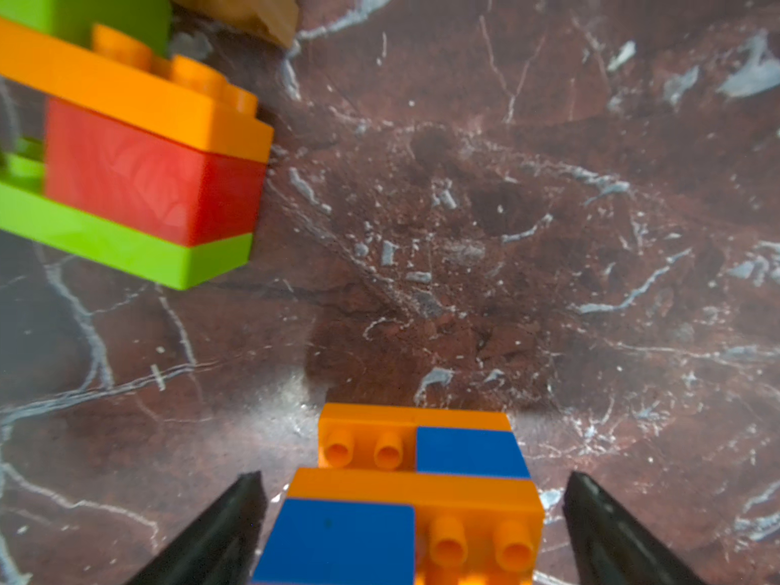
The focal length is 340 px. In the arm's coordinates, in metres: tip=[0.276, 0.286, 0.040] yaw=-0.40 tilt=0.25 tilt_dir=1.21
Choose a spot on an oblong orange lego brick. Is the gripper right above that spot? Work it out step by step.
Oblong orange lego brick: pixel (113, 86)
Going straight down, the gripper lands at: (414, 490)
Error right in the picture ≈ -0.059 m
Error up in the picture ≈ 0.092 m
Picture right, in the arm's axes = (cos(yaw), sin(yaw)) = (cos(-0.40), sin(-0.40)) = (0.921, -0.389)
Picture up, in the arm's axes = (-sin(yaw), cos(yaw)) = (0.389, 0.921)
Move = error right × picture right + error up × picture up = -0.059 × (0.921, -0.389) + 0.092 × (0.389, 0.921) = (-0.019, 0.108) m
New position = tip + move = (0.276, 0.286) + (-0.019, 0.108) = (0.257, 0.394) m
Distance to move = √((-0.019)² + 0.108²) = 0.110 m
Lined up (within 0.02 m)? 0.110 ≥ 0.02, so no
